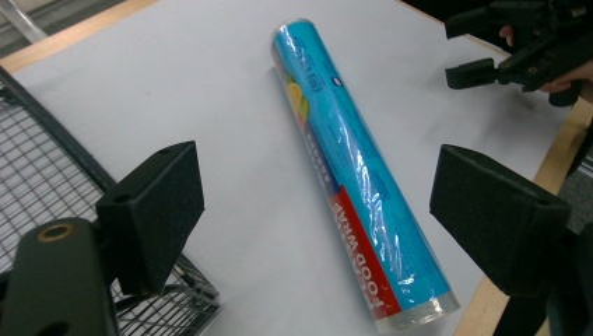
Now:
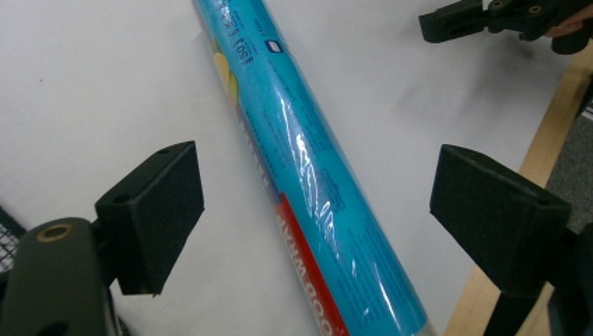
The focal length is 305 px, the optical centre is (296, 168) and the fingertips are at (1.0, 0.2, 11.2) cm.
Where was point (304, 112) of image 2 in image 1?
[359, 129]
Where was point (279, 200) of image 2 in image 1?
[337, 191]
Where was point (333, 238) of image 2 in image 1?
[381, 219]
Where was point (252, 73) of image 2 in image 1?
[320, 99]
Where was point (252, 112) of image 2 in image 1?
[319, 126]
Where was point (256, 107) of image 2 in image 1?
[323, 123]
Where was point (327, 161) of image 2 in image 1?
[376, 164]
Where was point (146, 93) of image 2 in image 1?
[226, 109]
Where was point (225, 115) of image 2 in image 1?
[289, 131]
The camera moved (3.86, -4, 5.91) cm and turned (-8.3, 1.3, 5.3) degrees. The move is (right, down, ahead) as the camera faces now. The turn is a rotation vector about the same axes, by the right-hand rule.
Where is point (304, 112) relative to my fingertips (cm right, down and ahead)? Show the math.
In image 1: (359, 129)
Lens distortion: small
Without the rotation = (359, 129) rotated by (8.3, -1.3, -5.3) degrees = (348, 78)
Parallax in x = 348 - 304 = 44 px
Pixels from centre = 348 - 296 = 52 px
Depth = (focal length * move right - pixels from centre * move ahead) / parallax = (305 * 3.86 - 52 * 5.91) / 44 = (1177.3 - 307.32) / 44 = 869.98 / 44 = 19.8 cm
Right of the camera = (x - centre x) * depth / focal length = (304 - 296) * 19.8 / 305 = 0.5 cm
Down from the camera = (y - centre y) * depth / focal length = (112 - 168) * 19.8 / 305 = -3.6 cm
From the fingertips = (right, down, depth) - fingertips = (0.5, -3.6, 19.8) - (1.0, 0.2, 11.2) = (-0.5, -3.8, 8.6) cm
Between the fingers? no
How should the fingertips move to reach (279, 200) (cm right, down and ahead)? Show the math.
In image 1: (337, 191)
Lens distortion: small
Without the rotation = (337, 191) rotated by (8.3, -1.3, -5.3) degrees = (330, 143)
Parallax in y = 143 - 200 = -57 px
Pixels from centre = 143 - 168 = -25 px
Depth = (focal length * move down - pixels from centre * move ahead) / parallax = (305 * (-4) - (-25) * 5.91) / (-57) = (-1220 - (-147.75)) / (-57) = -1072.25 / (-57) = 18.8 cm
Right of the camera = (x - centre x) * depth / focal length = (279 - 296) * 18.8 / 305 = -1.0 cm
Down from the camera = (y - centre y) * depth / focal length = (200 - 168) * 18.8 / 305 = 2.0 cm
From the fingertips = (right, down, depth) - fingertips = (-1.0, 2.0, 18.8) - (1.0, 0.2, 11.2) = (-2.0, 1.8, 7.6) cm
Between the fingers? no
